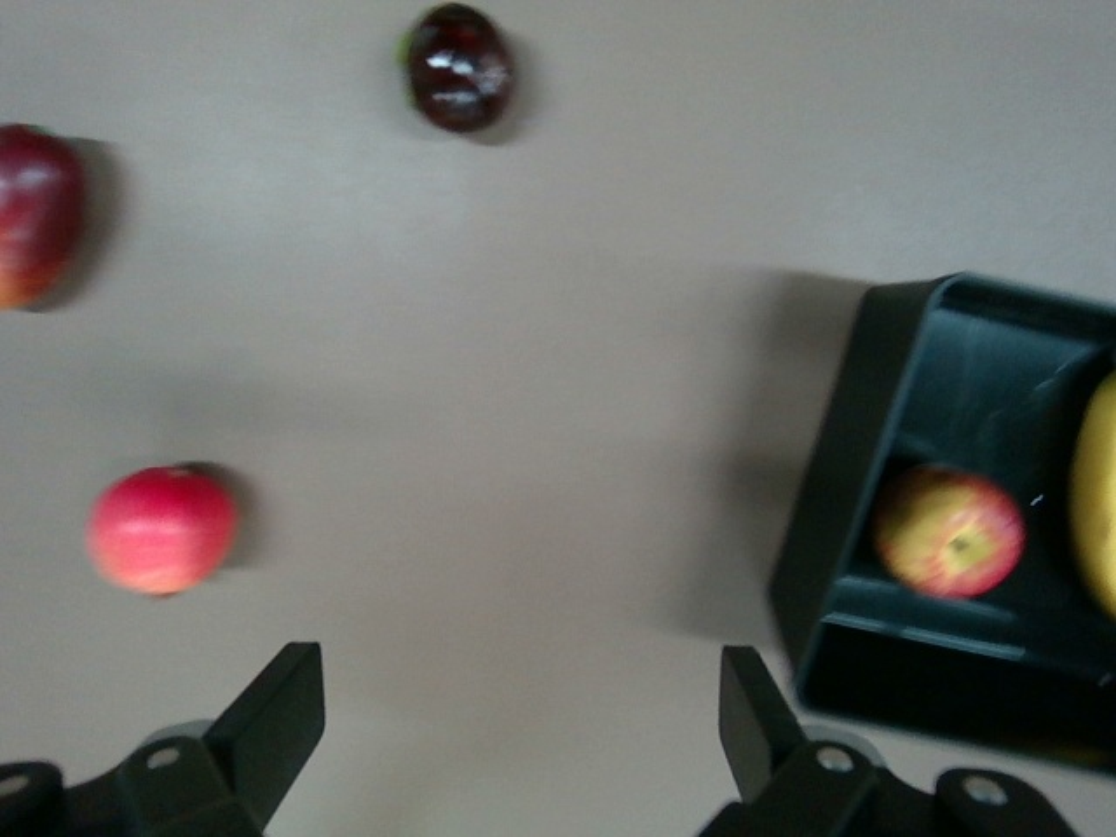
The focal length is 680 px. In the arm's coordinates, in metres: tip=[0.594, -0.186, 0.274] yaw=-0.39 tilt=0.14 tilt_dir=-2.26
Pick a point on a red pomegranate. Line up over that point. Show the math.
Red pomegranate: pixel (159, 529)
Spot straight below the gripper: (565, 426)
Error right in the picture ≈ -0.241 m
Error up in the picture ≈ -0.048 m
Picture right, in the arm's axes = (cos(yaw), sin(yaw)) = (cos(-0.39), sin(-0.39)) = (0.925, -0.380)
Picture up, in the arm's axes = (-sin(yaw), cos(yaw)) = (0.380, 0.925)
Move = error right × picture right + error up × picture up = -0.241 × (0.925, -0.380) + (-0.048) × (0.380, 0.925) = (-0.241, 0.047) m
New position = tip + move = (0.594, -0.186) + (-0.241, 0.047) = (0.353, -0.139) m
Length of the move = √((-0.241)² + 0.047²) = 0.246 m
Lined up to begin with (within 0.02 m)? 0.246 ≥ 0.02, so no
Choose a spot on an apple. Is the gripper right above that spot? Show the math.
Apple: pixel (947, 530)
Spot straight below the gripper: (565, 426)
Error right in the picture ≈ 0.214 m
Error up in the picture ≈ -0.045 m
Picture right, in the arm's axes = (cos(yaw), sin(yaw)) = (cos(-0.39), sin(-0.39)) = (0.925, -0.380)
Picture up, in the arm's axes = (-sin(yaw), cos(yaw)) = (0.380, 0.925)
Move = error right × picture right + error up × picture up = 0.214 × (0.925, -0.380) + (-0.045) × (0.380, 0.925) = (0.181, -0.123) m
New position = tip + move = (0.594, -0.186) + (0.181, -0.123) = (0.775, -0.309) m
Length of the move = √(0.181² + (-0.123)²) = 0.219 m
Lined up (within 0.02 m)? 0.219 ≥ 0.02, so no
